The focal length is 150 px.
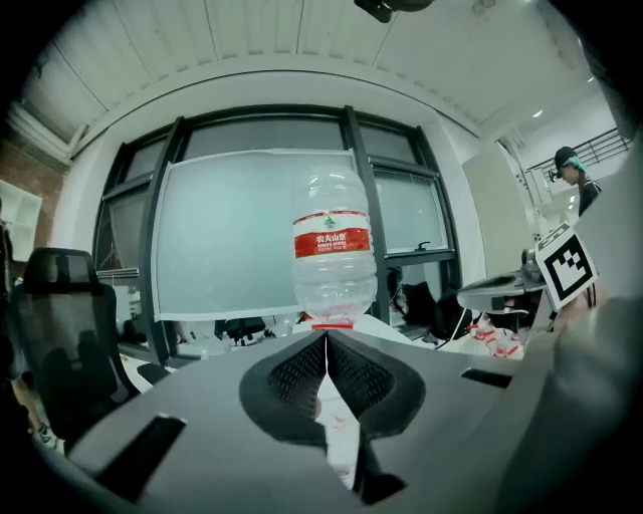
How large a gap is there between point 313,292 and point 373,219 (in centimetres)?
81.4

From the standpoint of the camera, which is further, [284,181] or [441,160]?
[441,160]

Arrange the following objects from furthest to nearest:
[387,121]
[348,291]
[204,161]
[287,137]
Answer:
[387,121]
[287,137]
[204,161]
[348,291]

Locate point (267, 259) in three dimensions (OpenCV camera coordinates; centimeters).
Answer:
(-35.8, 1.8, 93.9)

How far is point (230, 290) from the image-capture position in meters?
0.875

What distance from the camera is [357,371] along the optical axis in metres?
0.073

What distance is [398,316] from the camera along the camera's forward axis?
1.414 metres

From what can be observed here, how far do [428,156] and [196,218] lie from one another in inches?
86.98

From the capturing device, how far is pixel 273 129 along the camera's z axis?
1096mm

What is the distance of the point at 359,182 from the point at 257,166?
950 millimetres

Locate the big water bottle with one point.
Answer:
[333,256]

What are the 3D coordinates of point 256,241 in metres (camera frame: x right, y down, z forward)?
(-0.433, -0.099, 0.933)

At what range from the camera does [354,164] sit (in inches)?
43.26

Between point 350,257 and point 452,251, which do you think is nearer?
point 350,257

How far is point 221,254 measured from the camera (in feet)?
2.882

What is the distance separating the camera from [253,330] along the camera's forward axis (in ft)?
4.468

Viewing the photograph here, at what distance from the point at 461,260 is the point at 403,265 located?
0.684 metres

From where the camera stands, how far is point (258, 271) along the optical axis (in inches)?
36.29
